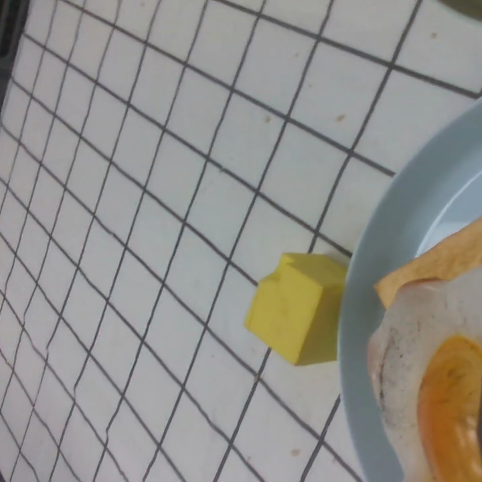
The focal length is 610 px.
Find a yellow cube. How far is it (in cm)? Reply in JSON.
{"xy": [292, 318], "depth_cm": 24.9}
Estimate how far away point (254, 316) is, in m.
0.26
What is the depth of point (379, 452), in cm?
23.7
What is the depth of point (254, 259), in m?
0.32
